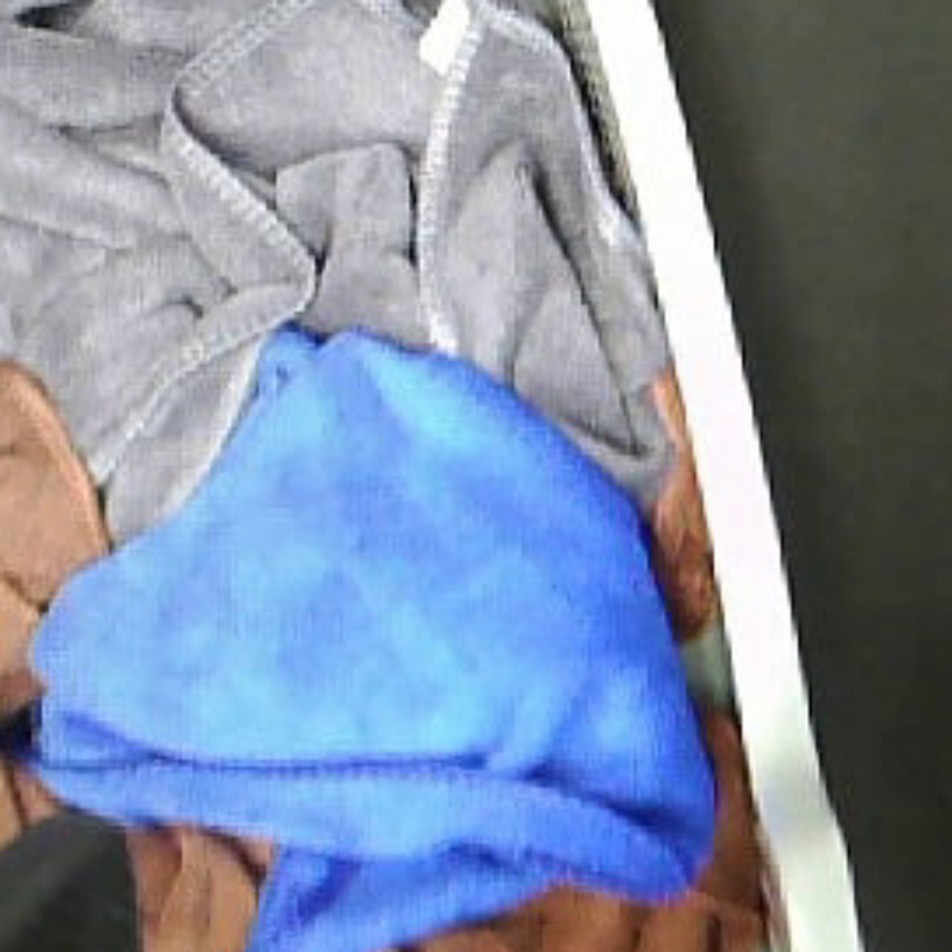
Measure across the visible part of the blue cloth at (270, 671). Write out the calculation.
Physical size ≈ 14.6 cm
Edges: (38, 736), (649, 566)
Size in pixels = √((649 − 38)² + (736 − 566)²) = 634 px
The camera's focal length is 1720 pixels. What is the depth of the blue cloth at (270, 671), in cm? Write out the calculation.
Distance = focal length × physical size ÷ size in pixels = 1720 × 14.6 ÷ 634 = 39.6 cm
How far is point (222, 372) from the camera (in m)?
0.41
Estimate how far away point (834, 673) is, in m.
0.44
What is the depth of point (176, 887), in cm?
36.8
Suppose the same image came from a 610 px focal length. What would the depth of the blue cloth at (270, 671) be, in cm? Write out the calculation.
Distance = focal length × physical size ÷ size in pixels = 610 × 14.6 ÷ 634 = 14.0 cm
